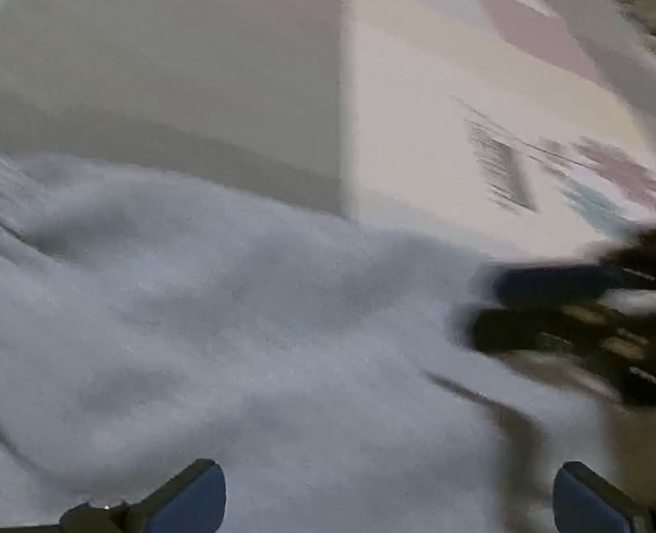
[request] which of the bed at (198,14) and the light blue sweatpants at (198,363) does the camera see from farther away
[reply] the bed
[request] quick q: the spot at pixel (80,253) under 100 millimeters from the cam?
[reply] no
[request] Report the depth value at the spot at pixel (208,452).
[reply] ~175 millimeters
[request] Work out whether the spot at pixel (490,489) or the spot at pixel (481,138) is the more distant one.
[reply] the spot at pixel (481,138)
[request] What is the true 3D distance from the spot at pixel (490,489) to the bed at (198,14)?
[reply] ~343 millimeters
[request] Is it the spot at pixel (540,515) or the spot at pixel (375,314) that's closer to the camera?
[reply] the spot at pixel (540,515)
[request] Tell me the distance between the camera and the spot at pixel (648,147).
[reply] ~580 millimeters
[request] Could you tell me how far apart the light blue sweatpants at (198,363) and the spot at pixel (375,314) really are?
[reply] ~79 millimeters
